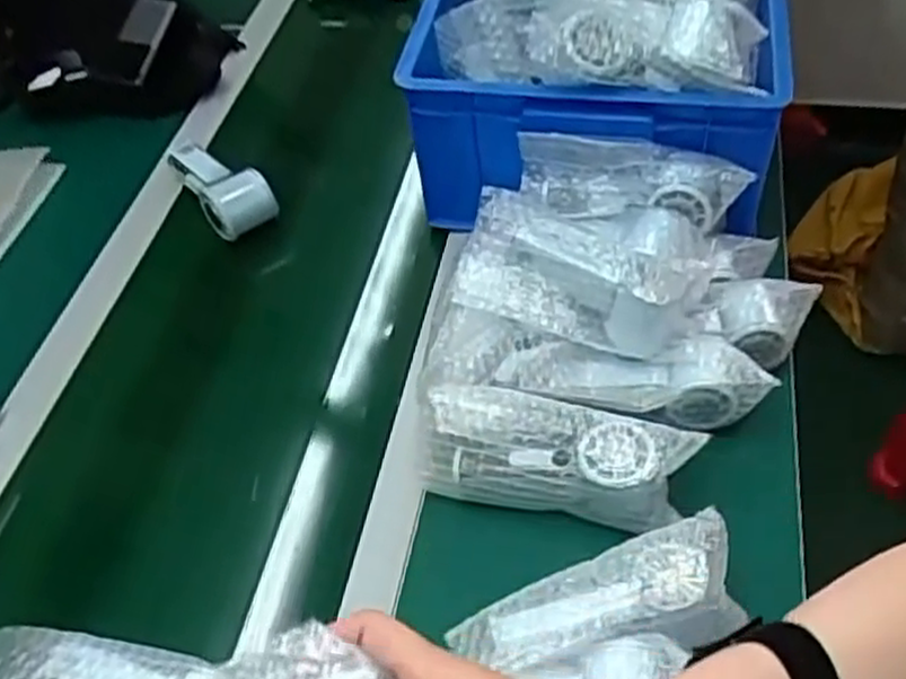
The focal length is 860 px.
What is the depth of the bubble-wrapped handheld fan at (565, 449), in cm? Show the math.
Edges: (421, 397), (699, 449)
True size: about 21.7 cm
Size in pixels = sqrt((699 - 421)^2 + (449 - 397)^2) = 283 px
Depth = focal length * true size / size in pixels = 860 * 21.7 / 283 = 65.9 cm
